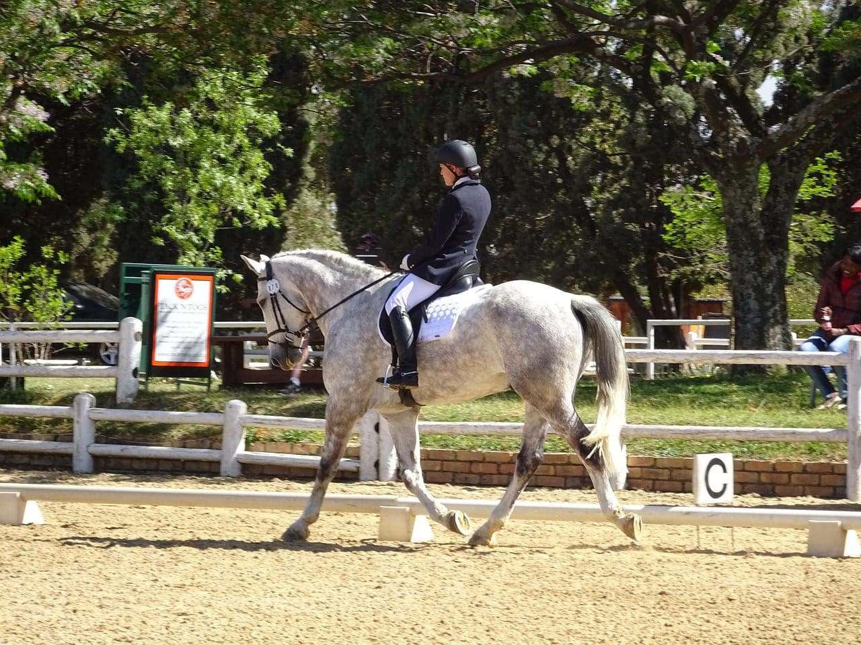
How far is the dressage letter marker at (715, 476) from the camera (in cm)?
1361.7
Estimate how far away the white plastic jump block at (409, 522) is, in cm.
1348.4
